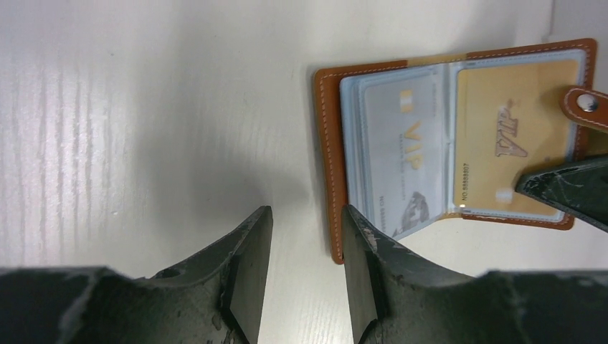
**Question:** What depth does the camera see the brown card holder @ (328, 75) at?
**Answer:** about 6 inches

**Question:** Should the end effector go left or right so it's aligned with the wallet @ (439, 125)?
**Answer:** right

**Question:** how far sideways is the yellow-orange card from the tool tip
**Answer:** right: 5 inches

**Question:** How far forward of the tool tip is the yellow-orange card, along the tool axis?
**Answer:** about 2 inches

